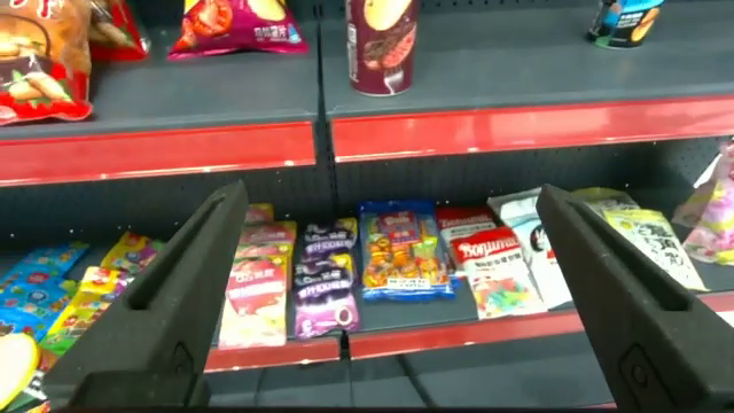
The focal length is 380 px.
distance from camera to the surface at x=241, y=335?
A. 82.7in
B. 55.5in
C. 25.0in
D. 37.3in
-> C. 25.0in
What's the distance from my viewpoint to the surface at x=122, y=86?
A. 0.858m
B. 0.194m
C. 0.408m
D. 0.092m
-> C. 0.408m
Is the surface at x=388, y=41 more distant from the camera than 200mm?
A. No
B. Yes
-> B. Yes
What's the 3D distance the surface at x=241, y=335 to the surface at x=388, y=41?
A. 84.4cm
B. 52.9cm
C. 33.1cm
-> B. 52.9cm
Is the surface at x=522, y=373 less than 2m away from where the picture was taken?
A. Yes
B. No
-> A. Yes
